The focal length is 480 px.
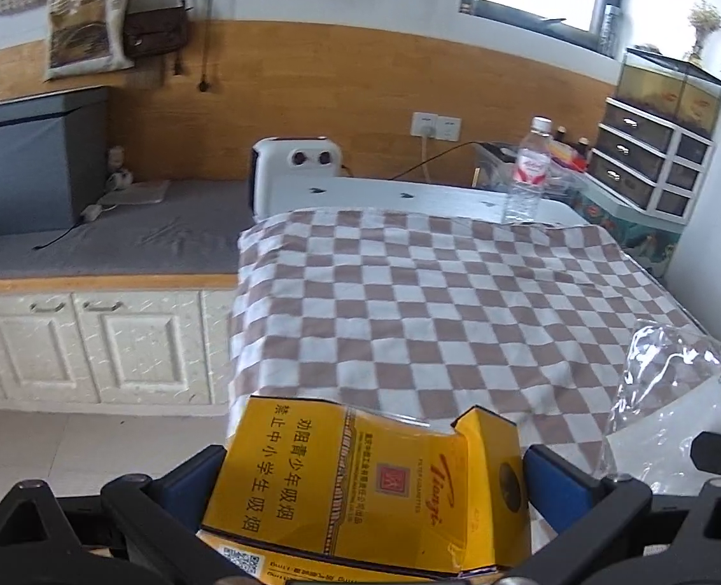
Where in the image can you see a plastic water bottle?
[531, 173]

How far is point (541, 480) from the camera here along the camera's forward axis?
122 millimetres

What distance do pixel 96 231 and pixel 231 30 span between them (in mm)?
726

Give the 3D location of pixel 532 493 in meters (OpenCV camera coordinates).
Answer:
(0.051, 0.059, 0.125)

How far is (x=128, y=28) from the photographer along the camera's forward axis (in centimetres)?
113.4

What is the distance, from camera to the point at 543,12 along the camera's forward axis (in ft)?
4.725

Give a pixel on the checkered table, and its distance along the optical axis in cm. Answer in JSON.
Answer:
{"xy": [442, 297], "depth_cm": 60.6}

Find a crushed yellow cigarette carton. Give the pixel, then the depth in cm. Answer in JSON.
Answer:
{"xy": [366, 488], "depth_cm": 12.1}

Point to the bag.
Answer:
[697,386]

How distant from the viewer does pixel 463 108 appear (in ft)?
5.001

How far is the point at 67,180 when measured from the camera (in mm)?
1078

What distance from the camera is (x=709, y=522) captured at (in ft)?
0.208

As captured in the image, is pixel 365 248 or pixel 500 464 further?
pixel 365 248

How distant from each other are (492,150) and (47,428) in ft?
5.467

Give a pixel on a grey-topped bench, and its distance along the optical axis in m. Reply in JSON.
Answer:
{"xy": [60, 335], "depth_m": 1.086}

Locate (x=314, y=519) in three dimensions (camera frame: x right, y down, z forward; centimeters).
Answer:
(-1.2, 5.8, 11.2)

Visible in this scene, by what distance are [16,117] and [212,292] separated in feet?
2.448

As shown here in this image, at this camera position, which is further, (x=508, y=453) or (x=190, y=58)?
(x=190, y=58)

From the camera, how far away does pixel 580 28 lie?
4.862 feet

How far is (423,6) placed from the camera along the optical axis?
52.45 inches

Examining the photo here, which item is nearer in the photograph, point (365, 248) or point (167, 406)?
point (365, 248)

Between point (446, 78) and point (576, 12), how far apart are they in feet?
2.119
